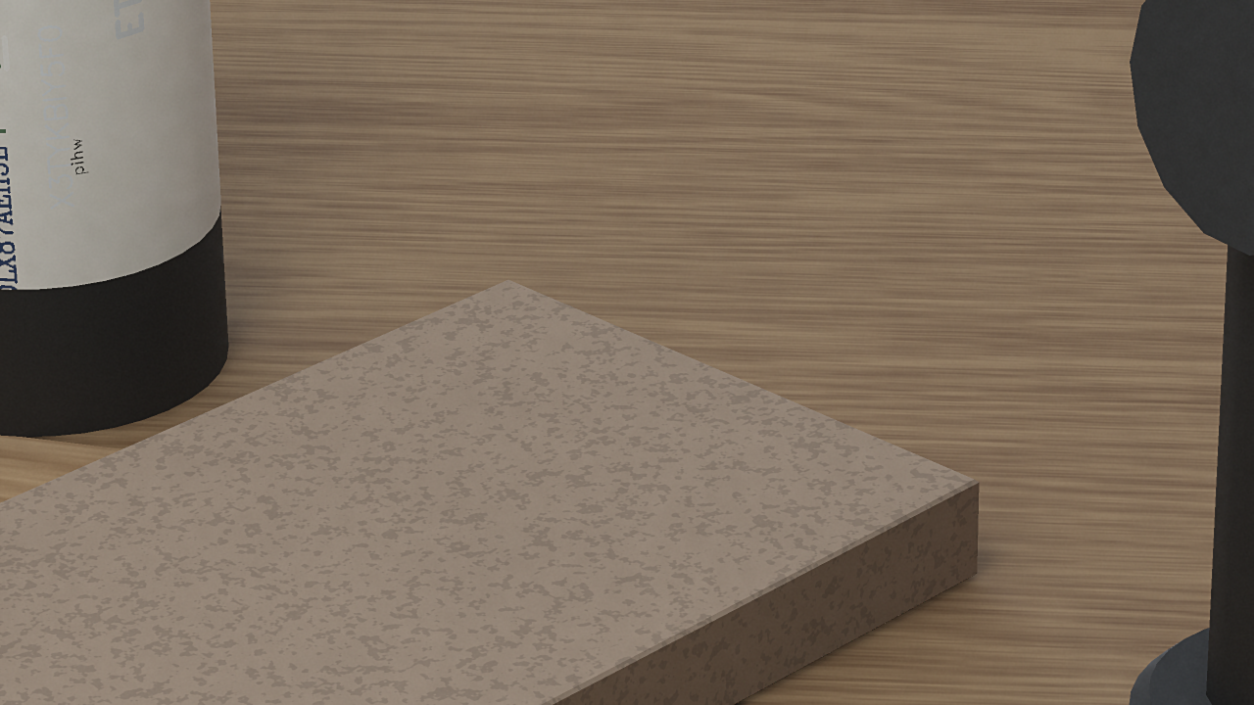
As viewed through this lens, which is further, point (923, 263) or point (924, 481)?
point (923, 263)

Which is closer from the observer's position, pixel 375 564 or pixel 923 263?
pixel 375 564

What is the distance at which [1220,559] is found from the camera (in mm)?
967

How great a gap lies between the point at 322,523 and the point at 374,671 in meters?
0.067

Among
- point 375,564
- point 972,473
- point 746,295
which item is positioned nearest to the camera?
point 375,564

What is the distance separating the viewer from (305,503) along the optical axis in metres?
1.085

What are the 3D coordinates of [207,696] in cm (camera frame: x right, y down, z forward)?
(-8.8, 7.2, 100.9)

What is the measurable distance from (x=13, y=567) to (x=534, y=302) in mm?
173

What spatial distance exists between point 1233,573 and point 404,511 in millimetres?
210

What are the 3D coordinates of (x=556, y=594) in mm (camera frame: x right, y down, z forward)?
(-15, 53, 1046)

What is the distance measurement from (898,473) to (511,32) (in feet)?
1.110

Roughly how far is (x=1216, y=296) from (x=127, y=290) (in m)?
0.282

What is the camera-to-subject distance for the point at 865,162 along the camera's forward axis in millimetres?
1311

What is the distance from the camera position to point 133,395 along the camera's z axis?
1.174 meters

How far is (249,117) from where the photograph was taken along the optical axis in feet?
4.408

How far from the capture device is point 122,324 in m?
1.164

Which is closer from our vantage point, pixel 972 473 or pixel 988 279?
pixel 972 473

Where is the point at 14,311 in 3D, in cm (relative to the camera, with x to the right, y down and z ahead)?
(-14.8, -1.0, 115.6)

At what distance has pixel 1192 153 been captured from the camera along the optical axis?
92.0 centimetres

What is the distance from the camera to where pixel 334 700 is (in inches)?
39.64

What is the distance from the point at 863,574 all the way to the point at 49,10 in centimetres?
23.4

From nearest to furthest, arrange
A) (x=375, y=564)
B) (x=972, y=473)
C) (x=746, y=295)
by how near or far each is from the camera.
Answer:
(x=375, y=564)
(x=972, y=473)
(x=746, y=295)

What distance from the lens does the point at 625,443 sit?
110.9 centimetres
